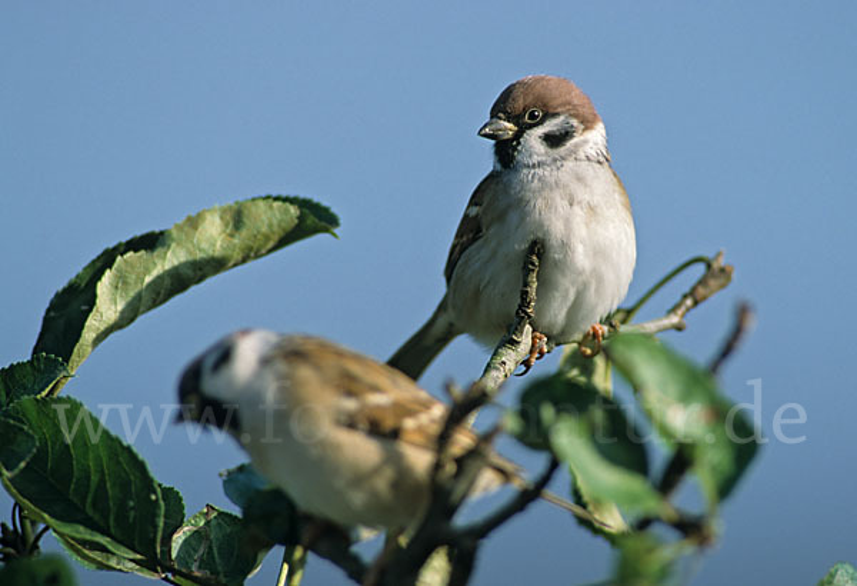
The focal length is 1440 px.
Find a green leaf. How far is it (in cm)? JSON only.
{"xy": [170, 267], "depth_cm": 41.0}
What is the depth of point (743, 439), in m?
0.276
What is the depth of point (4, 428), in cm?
36.4
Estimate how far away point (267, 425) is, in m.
0.340
